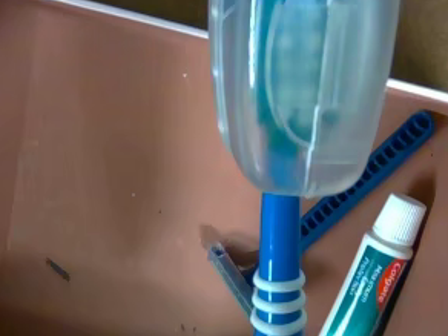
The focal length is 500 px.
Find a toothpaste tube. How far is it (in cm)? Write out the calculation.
Pixel: (353, 329)
Opposite edges: (345, 279), (393, 300)
Apparent span = √((393 − 345)² + (300 − 279)²) = 52 px
Real span ≈ 2.2 cm
Distance = focal length × real span / apparent span = 500 × 2.2 / 52 = 21.2 cm
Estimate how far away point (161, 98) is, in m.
0.227
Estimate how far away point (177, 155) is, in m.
0.231
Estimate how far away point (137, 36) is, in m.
0.223
